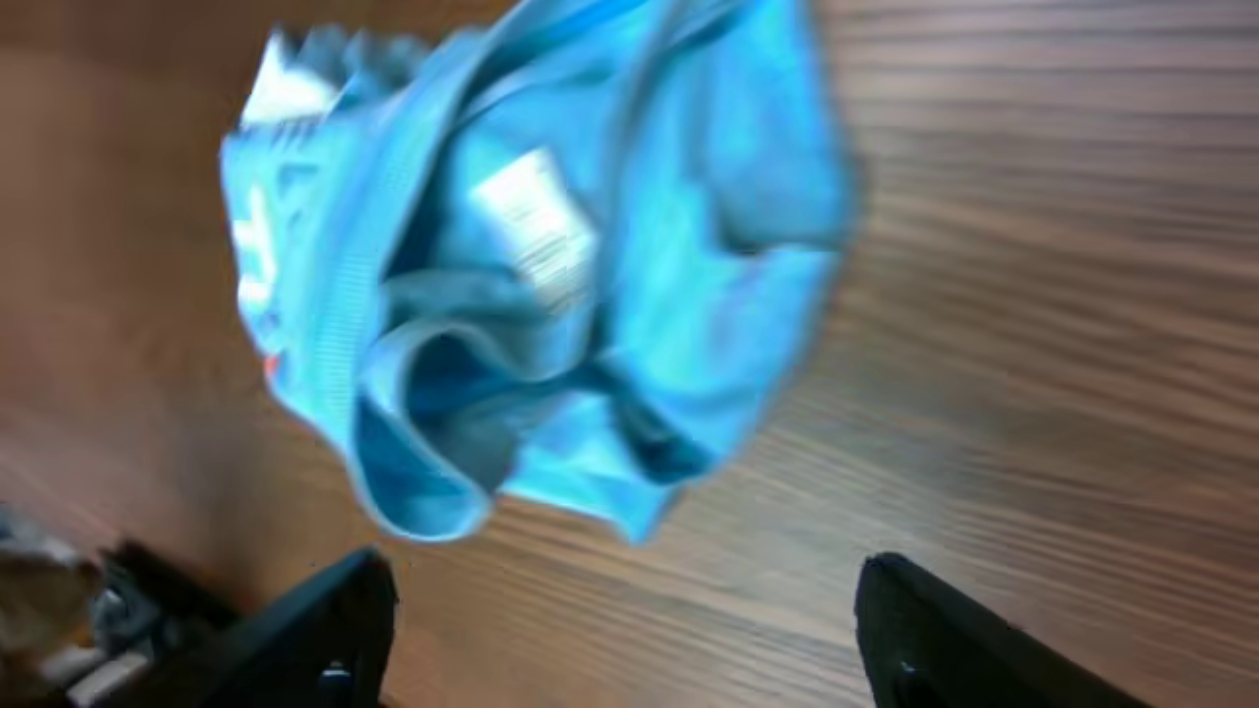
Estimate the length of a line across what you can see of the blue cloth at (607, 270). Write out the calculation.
True size ≈ 20.2 cm
Edges: (240, 270), (835, 270)
Size in the image = 835 - 240 = 595 px
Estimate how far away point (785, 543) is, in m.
0.246
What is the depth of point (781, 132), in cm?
18.9
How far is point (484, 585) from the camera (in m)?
0.332
